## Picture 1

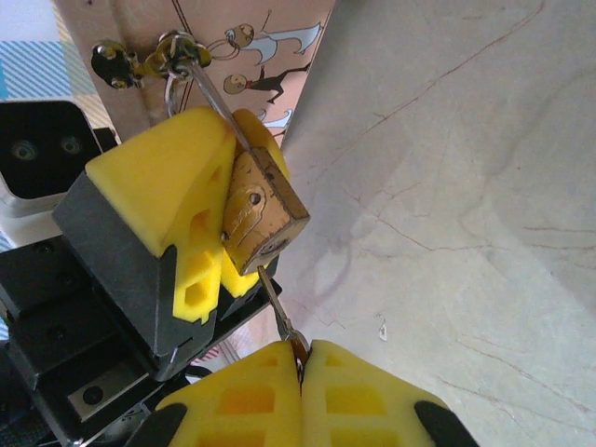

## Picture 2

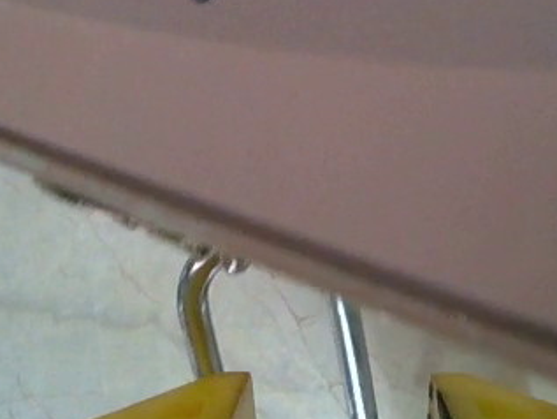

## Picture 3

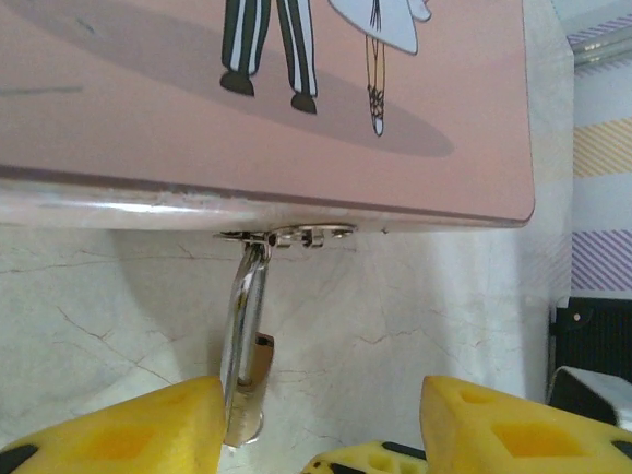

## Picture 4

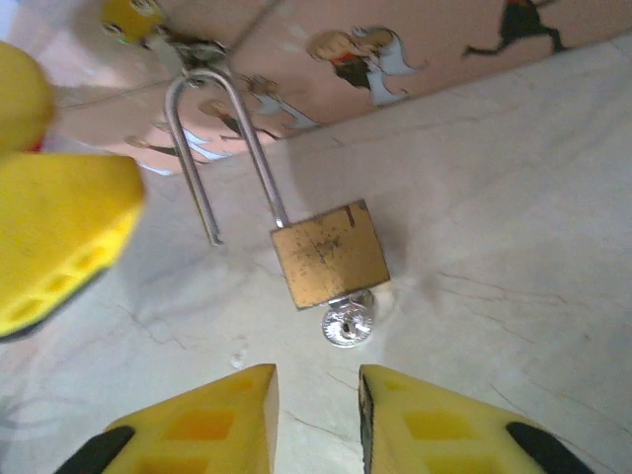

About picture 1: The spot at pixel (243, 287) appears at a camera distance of 13.1 cm.
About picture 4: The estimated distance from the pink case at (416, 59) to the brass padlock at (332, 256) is 6.2 cm.
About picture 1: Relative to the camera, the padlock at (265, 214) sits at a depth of 9.9 cm.
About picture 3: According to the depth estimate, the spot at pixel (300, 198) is 7.7 cm from the camera.
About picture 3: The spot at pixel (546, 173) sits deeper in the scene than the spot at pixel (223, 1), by 44.5 cm.
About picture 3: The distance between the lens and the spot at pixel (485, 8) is 14.6 cm.
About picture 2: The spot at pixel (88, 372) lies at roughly 18.4 cm from the camera.
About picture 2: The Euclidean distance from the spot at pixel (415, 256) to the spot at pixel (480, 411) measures 4.0 cm.
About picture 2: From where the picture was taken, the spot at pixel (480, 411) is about 7.9 cm away.
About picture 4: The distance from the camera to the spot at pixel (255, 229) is 16.7 cm.
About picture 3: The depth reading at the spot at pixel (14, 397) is 11.4 cm.
